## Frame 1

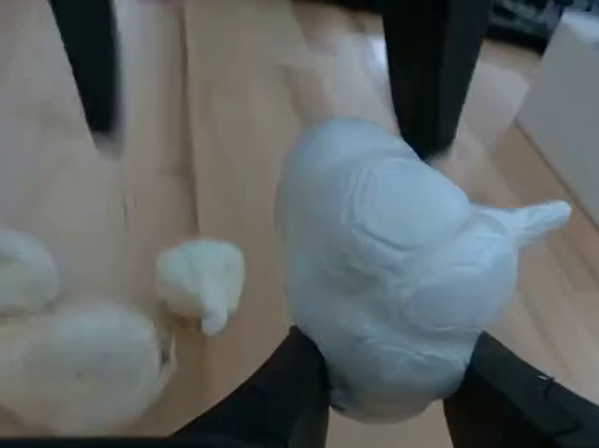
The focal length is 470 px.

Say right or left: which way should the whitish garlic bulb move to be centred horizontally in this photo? right
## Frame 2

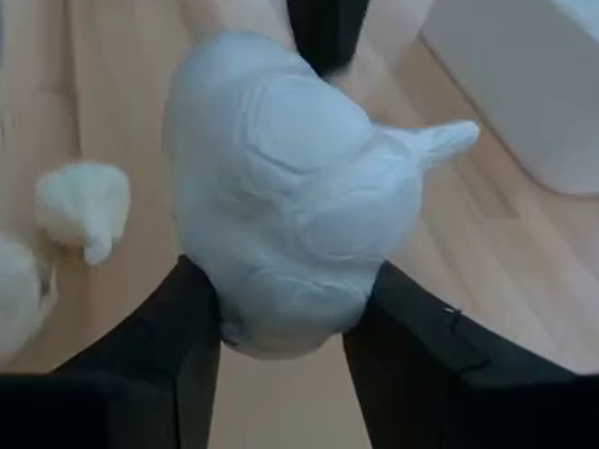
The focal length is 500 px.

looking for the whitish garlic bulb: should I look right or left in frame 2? left
